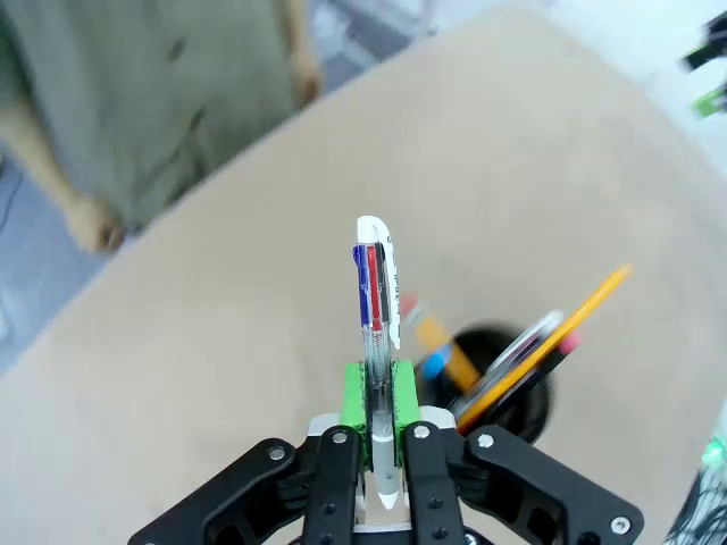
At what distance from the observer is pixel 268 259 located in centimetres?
34.4

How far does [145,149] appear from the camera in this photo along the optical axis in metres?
0.460

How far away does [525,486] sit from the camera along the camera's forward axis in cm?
8.2

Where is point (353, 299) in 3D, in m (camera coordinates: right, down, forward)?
(-0.008, 0.017, 0.340)

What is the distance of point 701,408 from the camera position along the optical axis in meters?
0.338

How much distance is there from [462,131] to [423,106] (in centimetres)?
5.2

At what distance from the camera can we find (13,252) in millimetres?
1184

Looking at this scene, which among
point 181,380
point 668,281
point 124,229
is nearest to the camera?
point 181,380

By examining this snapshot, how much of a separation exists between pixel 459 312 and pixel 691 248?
14.25 inches

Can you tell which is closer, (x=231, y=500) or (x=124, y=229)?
(x=231, y=500)

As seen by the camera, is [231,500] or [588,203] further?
[588,203]

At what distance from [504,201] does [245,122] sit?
1.217 feet

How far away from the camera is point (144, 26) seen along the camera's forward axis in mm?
332

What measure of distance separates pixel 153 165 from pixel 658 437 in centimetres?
67.9

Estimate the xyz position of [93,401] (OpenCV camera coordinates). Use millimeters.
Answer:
(-224, 102, 281)

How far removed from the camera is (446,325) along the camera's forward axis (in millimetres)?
340

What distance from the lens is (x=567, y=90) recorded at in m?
0.479

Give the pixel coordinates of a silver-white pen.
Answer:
(376, 329)
